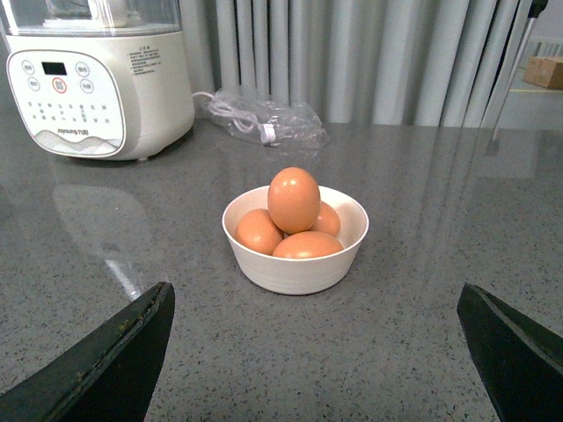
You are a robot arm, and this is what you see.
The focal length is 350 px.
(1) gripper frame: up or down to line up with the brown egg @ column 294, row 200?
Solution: You'd move down.
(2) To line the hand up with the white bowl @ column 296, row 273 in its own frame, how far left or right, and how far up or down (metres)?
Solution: Shift 0.001 m right and 0.090 m down.
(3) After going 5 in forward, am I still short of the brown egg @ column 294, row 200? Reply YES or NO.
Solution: YES
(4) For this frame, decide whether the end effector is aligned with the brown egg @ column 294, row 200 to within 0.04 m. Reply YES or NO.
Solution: NO
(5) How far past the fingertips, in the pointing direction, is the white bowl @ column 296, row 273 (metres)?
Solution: 0.118 m more.
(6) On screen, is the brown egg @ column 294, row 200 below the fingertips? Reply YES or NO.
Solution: NO.
